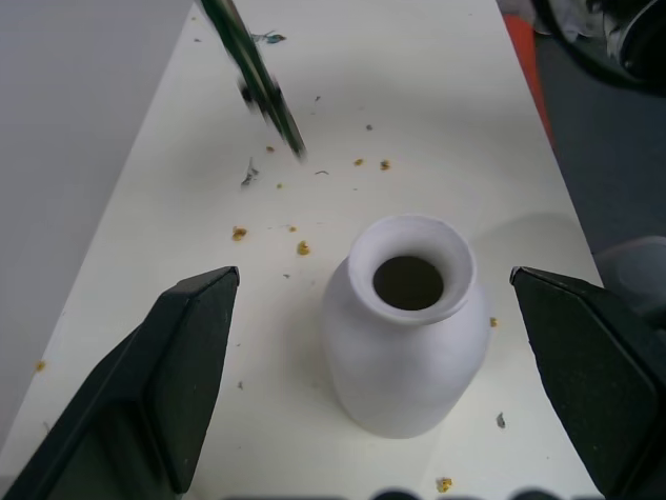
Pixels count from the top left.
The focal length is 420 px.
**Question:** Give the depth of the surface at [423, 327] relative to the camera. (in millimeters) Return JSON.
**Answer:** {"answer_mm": 149}

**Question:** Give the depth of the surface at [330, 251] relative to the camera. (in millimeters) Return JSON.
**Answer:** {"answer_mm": 315}

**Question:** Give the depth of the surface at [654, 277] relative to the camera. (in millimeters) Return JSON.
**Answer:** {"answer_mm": 392}

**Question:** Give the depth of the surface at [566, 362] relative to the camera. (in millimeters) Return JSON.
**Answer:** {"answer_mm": 81}

